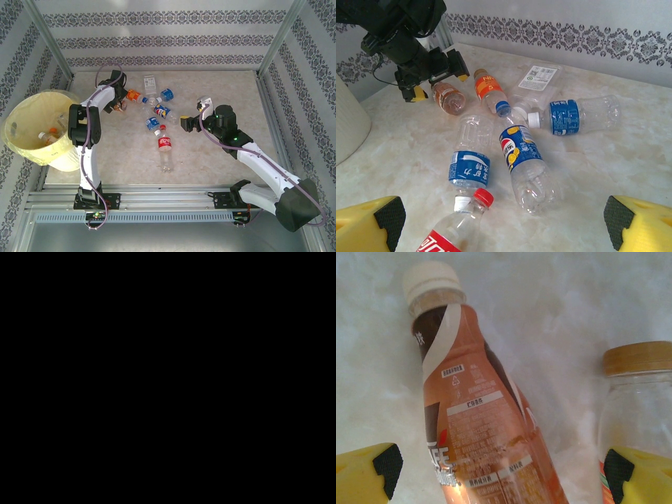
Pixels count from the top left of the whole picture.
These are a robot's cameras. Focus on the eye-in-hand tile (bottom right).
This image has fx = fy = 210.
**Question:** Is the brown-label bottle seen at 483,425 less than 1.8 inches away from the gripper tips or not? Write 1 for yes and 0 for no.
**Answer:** 1

